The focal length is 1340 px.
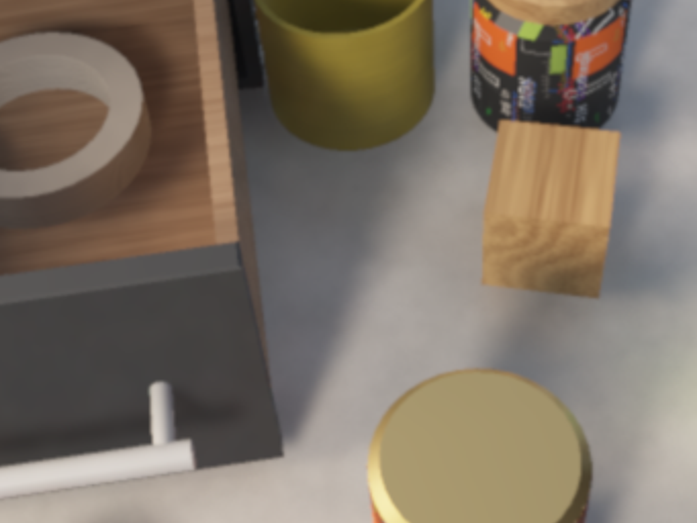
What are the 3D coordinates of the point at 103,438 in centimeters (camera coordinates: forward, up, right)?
(52.6, -6.9, -9.6)

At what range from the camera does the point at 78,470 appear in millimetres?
479

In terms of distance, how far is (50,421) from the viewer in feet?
1.677

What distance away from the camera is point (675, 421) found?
56.6 centimetres

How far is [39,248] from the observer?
63.1 cm

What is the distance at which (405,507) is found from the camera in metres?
0.431

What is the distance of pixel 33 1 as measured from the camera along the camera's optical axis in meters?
0.694

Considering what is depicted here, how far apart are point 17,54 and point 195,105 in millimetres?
92

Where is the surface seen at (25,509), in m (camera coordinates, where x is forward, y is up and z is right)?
(0.562, -0.104, -0.136)

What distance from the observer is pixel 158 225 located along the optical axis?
0.634m

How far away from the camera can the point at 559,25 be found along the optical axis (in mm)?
595

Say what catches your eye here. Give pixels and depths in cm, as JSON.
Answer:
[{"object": "block", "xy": [548, 209], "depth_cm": 57.0}]

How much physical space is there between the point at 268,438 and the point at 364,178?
16.4 cm
